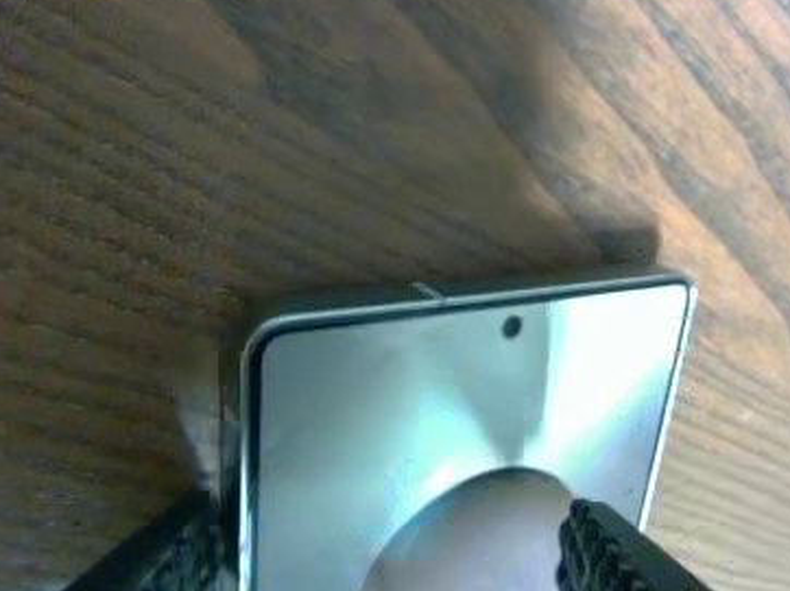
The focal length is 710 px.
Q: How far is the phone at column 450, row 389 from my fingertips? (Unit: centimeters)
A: About 2.3 cm.
